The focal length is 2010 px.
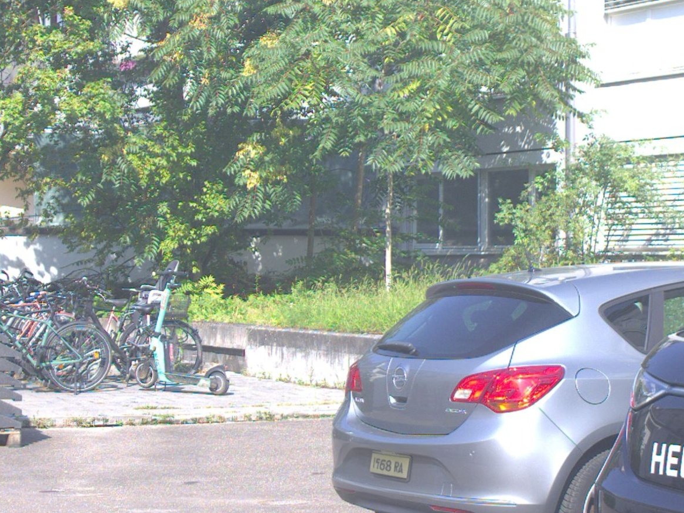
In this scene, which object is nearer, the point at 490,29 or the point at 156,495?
the point at 156,495

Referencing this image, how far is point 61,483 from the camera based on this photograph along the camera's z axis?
45.7 feet

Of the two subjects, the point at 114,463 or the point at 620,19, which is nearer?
the point at 114,463

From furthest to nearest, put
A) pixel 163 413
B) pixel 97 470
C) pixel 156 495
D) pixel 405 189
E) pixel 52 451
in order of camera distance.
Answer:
pixel 405 189, pixel 163 413, pixel 52 451, pixel 97 470, pixel 156 495

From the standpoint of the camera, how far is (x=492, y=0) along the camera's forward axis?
78.6 feet

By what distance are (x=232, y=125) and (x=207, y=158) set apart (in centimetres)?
70

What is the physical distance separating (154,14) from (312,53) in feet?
9.65

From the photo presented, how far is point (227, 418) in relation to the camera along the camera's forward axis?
18.2 metres

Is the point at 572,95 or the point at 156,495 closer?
the point at 156,495

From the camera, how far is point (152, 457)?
15513mm

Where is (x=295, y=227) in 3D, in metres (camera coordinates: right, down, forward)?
(-0.71, -0.43, 30.30)

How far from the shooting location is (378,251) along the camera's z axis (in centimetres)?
2631

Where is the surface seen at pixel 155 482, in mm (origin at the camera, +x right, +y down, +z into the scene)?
(-1305, 1567, 13981)

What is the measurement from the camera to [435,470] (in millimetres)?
9336

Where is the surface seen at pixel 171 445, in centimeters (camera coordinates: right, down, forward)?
(-139, 153, 1636)

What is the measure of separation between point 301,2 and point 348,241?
3292mm

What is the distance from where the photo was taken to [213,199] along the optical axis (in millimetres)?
26398

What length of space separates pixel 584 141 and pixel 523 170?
549 centimetres

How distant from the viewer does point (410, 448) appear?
9492 millimetres

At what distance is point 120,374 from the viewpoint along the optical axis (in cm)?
2006

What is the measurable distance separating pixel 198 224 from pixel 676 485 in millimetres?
18392

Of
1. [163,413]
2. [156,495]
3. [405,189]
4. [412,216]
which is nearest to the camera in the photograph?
[156,495]

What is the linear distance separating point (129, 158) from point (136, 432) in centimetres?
845
